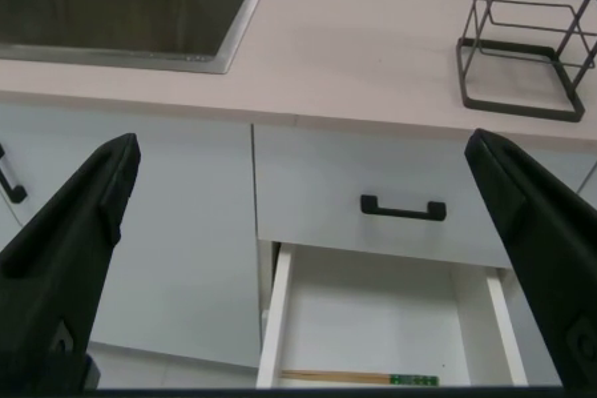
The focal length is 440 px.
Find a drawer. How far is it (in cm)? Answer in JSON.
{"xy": [384, 314], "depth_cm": 74.4}
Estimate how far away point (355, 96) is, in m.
0.488
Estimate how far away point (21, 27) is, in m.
0.945
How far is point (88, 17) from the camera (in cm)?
91.3
